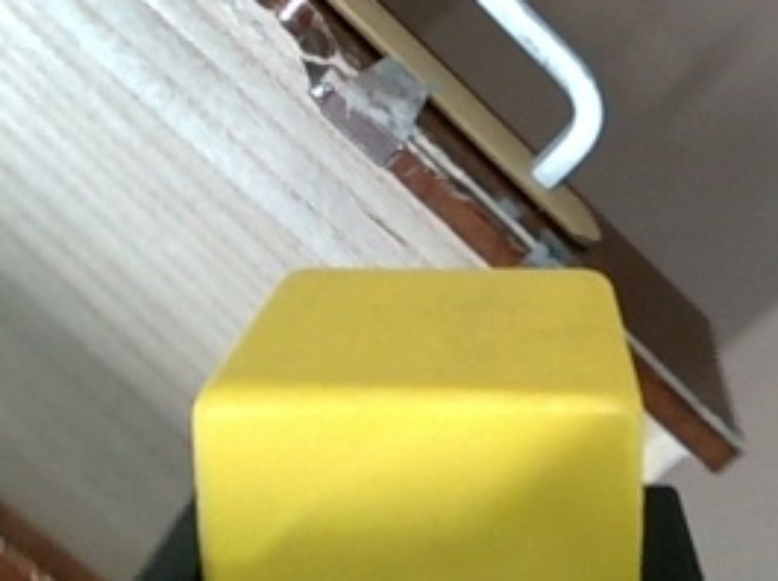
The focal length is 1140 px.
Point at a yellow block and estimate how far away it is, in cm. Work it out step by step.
Position in the image: (415, 435)
Endpoints: (201, 529), (638, 529)
Apparent span = 638 - 201 = 437 px
True span ~ 4.8 cm
Distance from the camera = focal length * true span / apparent span = 1140 * 4.8 / 437 = 12.5 cm
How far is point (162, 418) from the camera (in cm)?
38.2
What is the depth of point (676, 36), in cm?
44.9
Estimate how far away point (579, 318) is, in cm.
14.8
